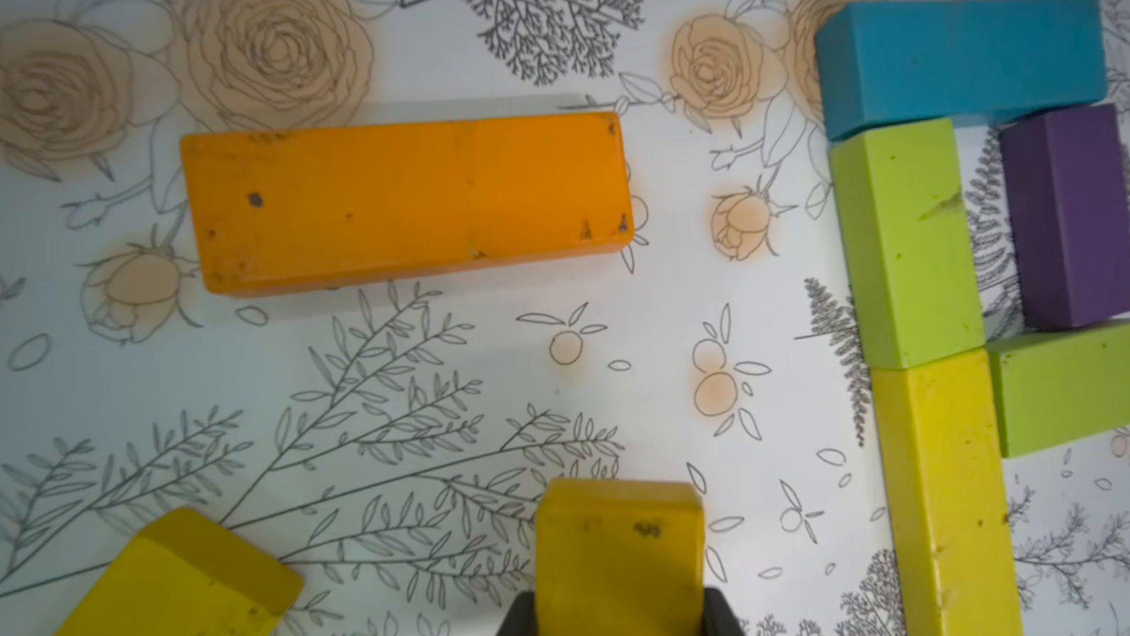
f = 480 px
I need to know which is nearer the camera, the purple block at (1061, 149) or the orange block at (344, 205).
the orange block

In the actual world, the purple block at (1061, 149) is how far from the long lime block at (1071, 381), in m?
about 0.064 m

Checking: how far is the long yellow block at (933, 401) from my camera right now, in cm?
about 13.2 cm

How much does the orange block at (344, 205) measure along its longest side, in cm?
about 8.6 cm

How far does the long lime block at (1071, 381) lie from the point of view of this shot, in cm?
about 14.3 cm

